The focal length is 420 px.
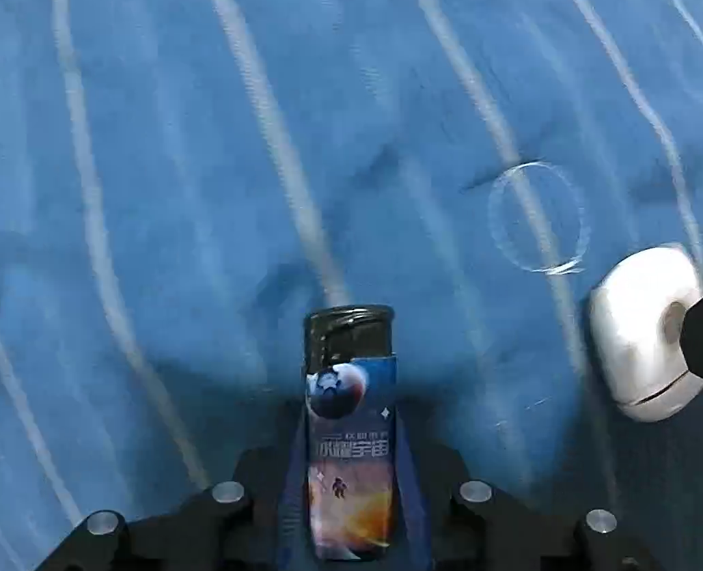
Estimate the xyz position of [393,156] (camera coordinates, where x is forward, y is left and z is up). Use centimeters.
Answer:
(11.4, -1.2, 3.6)

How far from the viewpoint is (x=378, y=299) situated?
0.373 ft

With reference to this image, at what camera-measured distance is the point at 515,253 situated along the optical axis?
0.114 metres

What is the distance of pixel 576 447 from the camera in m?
0.113

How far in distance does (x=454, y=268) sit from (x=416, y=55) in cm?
6.6

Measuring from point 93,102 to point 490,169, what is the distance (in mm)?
132

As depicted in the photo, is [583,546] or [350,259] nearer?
[583,546]

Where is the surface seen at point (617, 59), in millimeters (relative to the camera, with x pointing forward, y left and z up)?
(114, -96, 83)

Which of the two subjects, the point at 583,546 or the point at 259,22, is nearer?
the point at 583,546

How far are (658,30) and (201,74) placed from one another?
0.581ft

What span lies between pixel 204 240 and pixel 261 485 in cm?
6.9

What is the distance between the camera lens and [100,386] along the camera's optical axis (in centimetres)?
11.5

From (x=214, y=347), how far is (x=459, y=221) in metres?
0.077

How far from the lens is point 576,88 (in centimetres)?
11.4

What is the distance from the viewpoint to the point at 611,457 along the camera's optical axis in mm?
113

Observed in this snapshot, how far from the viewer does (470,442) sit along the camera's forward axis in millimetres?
114

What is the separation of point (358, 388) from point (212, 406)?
0.044m

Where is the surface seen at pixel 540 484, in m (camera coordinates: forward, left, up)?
(0.113, -0.060, -0.063)

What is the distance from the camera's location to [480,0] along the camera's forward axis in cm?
11.5

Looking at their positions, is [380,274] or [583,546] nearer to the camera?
[583,546]

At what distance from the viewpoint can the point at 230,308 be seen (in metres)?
0.114
